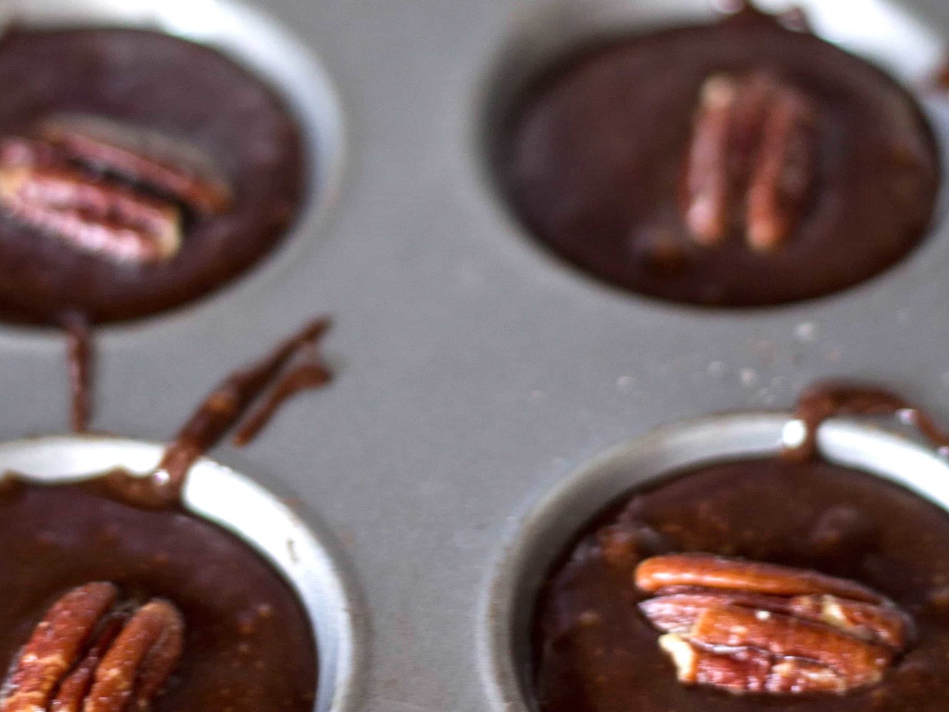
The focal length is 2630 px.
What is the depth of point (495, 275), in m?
0.34
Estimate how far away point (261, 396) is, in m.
0.33
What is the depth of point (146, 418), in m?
0.33
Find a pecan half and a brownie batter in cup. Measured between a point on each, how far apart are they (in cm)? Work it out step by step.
Pecan half: pixel (769, 625), depth ≈ 30.5 cm
Brownie batter in cup: pixel (722, 164), depth ≈ 35.6 cm
Difference in the image plane ≈ 5.4 cm
Depth difference = 35.6 - 30.5 = 5.1 cm
Straight-line distance = sqrt(difference in the image plane^2 + depth difference^2) = sqrt(5.4^2 + 5.1^2) = 7.4 cm
